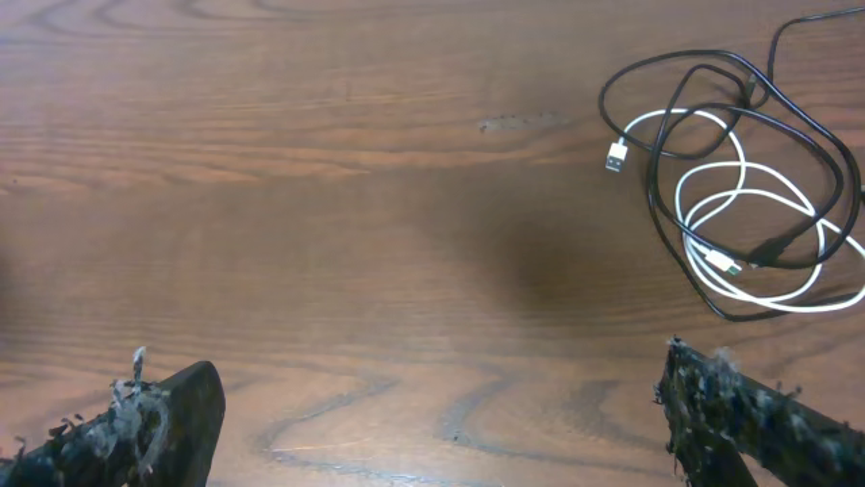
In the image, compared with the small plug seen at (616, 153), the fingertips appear lower.
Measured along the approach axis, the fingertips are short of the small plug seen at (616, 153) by 29.7 centimetres.
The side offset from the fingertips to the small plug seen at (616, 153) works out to 15.7 centimetres right.
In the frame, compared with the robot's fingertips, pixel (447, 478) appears lower.
